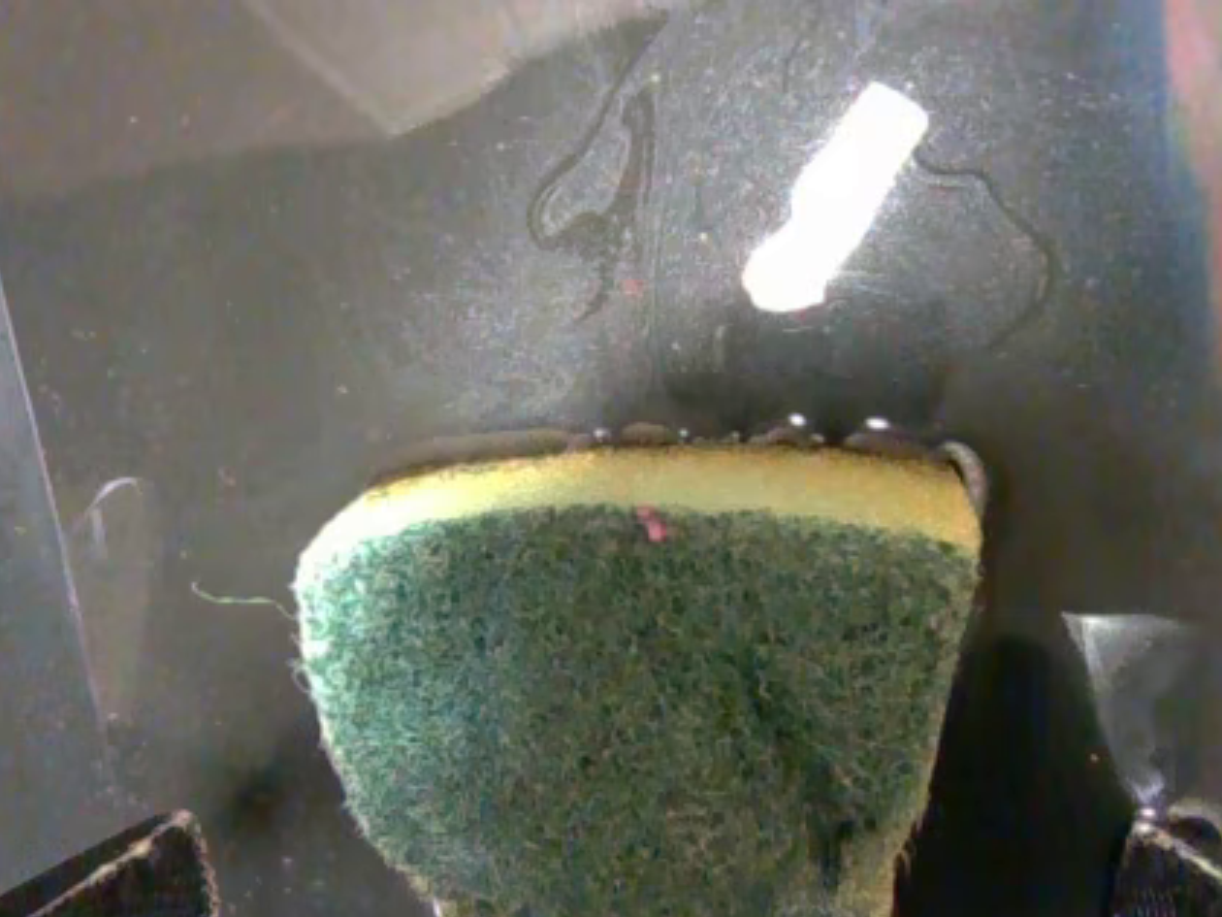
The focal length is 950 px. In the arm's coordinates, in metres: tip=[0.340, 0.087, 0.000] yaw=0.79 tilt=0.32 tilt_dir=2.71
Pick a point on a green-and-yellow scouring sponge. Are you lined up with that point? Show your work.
Green-and-yellow scouring sponge: pixel (641, 761)
Spot straight below the gripper: (655, 867)
Gap right in the picture ≈ 0.001 m
Gap up in the picture ≈ 0.018 m
Picture right, in the arm's axes = (cos(yaw), sin(yaw)) = (cos(0.79), sin(0.79)) = (0.704, 0.710)
Picture up, in the arm's axes = (-sin(yaw), cos(yaw)) = (-0.710, 0.704)
Move = gap right × picture right + gap up × picture up = 0.001 × (0.704, 0.710) + 0.018 × (-0.710, 0.704) = (-0.012, 0.013) m
Target = tip + move = (0.340, 0.087) + (-0.012, 0.013) = (0.328, 0.100) m
Length of the move = √((-0.012)² + 0.013²) = 0.018 m
Lined up (within 0.02 m)? 0.018 < 0.02, so yes
